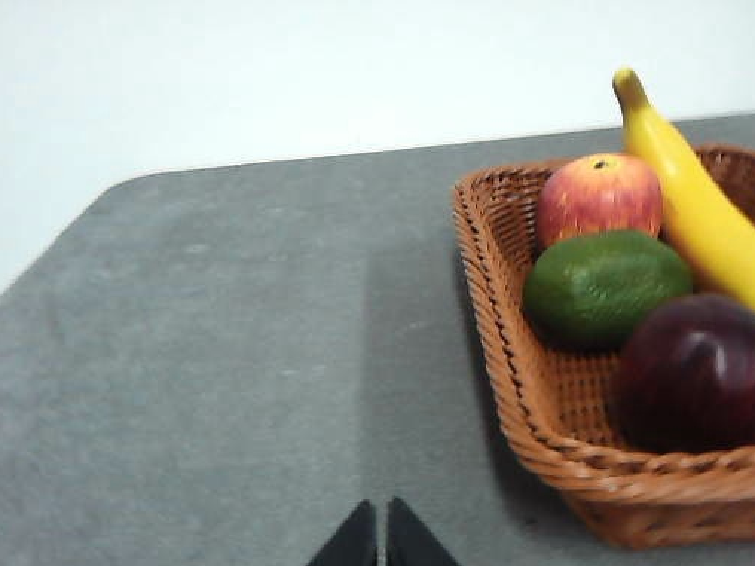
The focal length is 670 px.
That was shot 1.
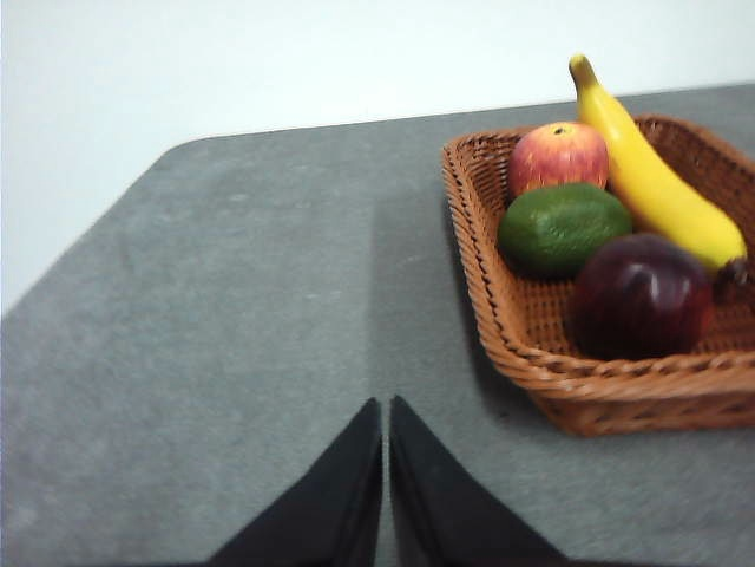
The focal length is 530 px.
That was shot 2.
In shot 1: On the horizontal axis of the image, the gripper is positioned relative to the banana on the left.
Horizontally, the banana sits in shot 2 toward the right.
